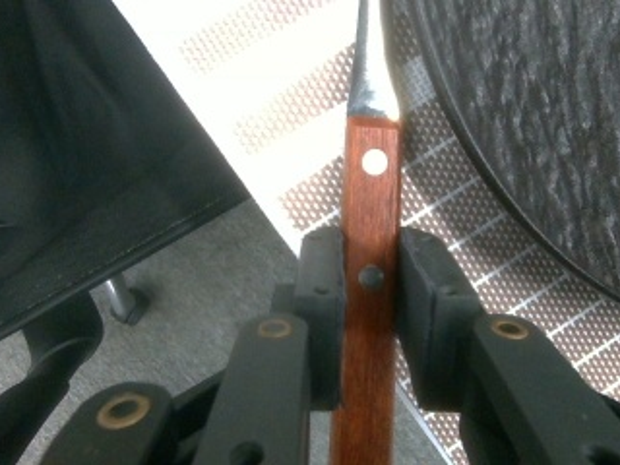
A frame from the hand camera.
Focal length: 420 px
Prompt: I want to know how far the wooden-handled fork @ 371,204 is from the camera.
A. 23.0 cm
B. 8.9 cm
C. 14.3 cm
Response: B.

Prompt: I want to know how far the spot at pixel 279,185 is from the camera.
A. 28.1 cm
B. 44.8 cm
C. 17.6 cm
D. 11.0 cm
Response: D.

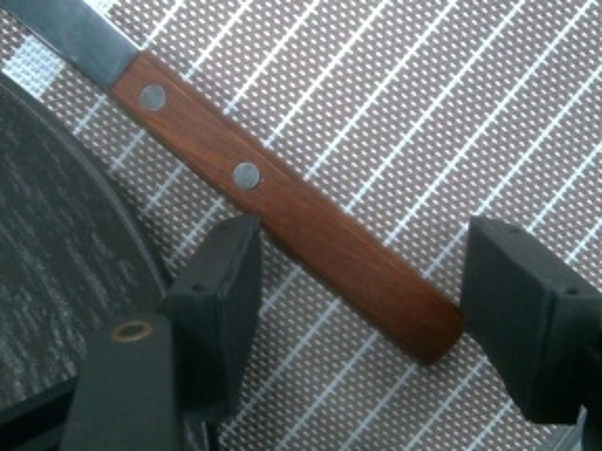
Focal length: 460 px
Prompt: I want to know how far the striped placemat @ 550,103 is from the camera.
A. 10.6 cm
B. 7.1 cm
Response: A.

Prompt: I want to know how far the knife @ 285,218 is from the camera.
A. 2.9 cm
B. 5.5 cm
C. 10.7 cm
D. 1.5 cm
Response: C.

